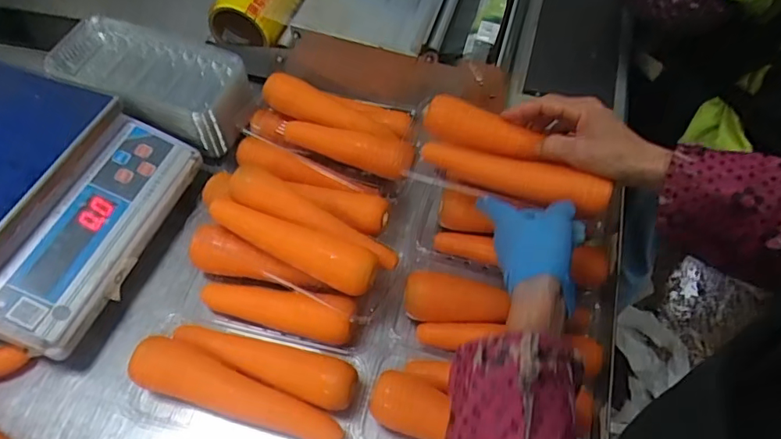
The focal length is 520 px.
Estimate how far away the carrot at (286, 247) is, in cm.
55.6
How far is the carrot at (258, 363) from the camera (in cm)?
52.5
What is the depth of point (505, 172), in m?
0.515
